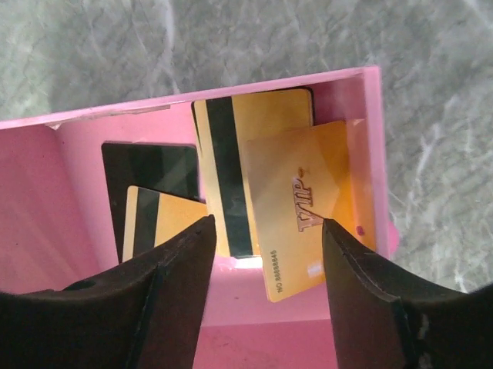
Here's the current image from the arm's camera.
1. To narrow the gap between the black card at column 152, row 167 and the orange VIP card at column 297, row 159 by nudging only the orange VIP card at column 297, row 159, which side of the orange VIP card at column 297, row 159 do you touch, right or left, in the camera's view?
Right
2. If you counted objects on each side of the photo's vertical midline, which side's count, left or right, would leave out the pink tray at column 30, row 230?
Right
3. Suppose you stand behind the camera facing the same way. Which shoulder, left or right, is the pink tray at column 30, row 230 closer to?
Left
